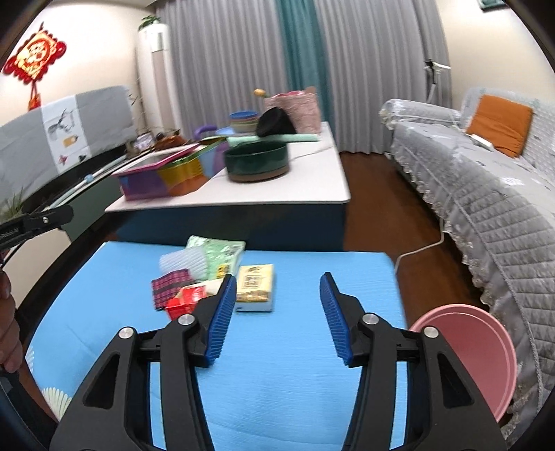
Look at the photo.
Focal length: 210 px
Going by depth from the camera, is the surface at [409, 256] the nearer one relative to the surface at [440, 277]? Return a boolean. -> False
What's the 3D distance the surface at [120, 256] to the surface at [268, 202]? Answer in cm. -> 39.9 centimeters.
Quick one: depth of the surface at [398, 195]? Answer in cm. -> 116.6 centimeters.
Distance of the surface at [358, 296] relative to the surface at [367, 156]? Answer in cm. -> 192.3 centimeters.
